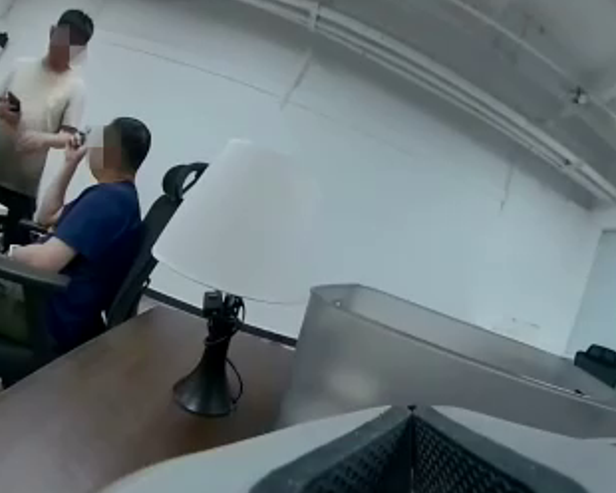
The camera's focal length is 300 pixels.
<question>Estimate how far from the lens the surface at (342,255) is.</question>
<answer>About 274.4 centimeters.</answer>
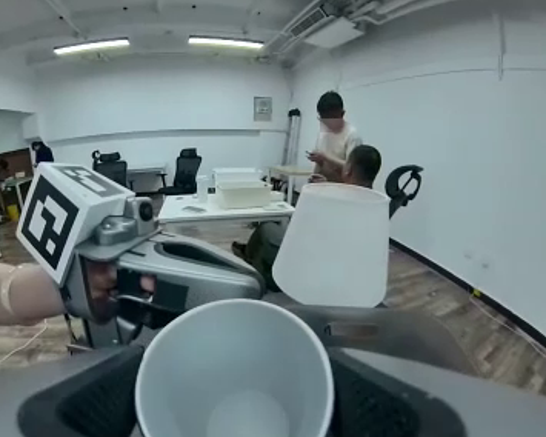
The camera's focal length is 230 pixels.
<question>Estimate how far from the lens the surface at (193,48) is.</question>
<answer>About 380.0 centimeters.</answer>
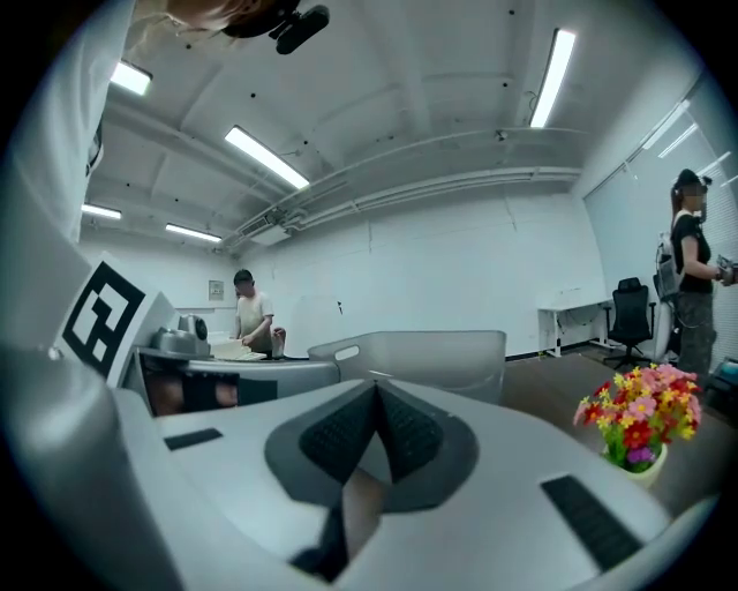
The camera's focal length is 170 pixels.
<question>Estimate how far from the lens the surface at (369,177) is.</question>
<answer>About 280.6 centimeters.</answer>
